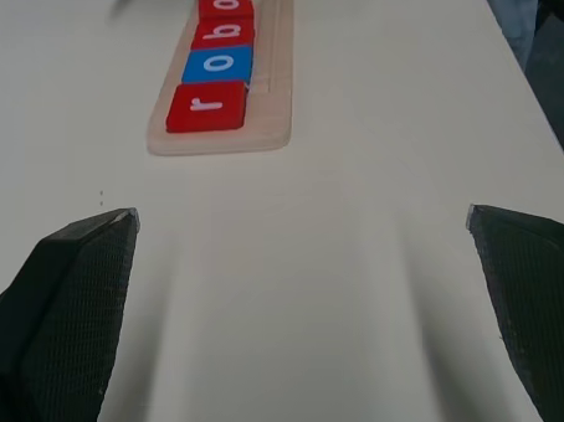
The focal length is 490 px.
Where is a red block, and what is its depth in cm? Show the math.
Position in the image: (204, 107)
Opposite edges: (170, 109), (245, 104)
Size in pixels = √((245 − 170)² + (109 − 104)²) = 75 px
True size ≈ 2.9 cm
Depth = focal length × true size ÷ size in pixels = 490 × 2.9 ÷ 75 = 18.9 cm
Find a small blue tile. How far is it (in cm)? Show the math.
Position in the image: (209, 65)
Opposite edges: (186, 65), (251, 65)
Size in pixels = 251 − 186 = 65 px
True size ≈ 2.9 cm
Depth = focal length × true size ÷ size in pixels = 490 × 2.9 ÷ 65 = 21.9 cm
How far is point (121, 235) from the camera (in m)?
0.095
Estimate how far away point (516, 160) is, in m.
0.166
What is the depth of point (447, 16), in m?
0.243
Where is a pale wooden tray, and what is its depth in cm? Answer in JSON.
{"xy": [265, 132], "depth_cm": 18.4}
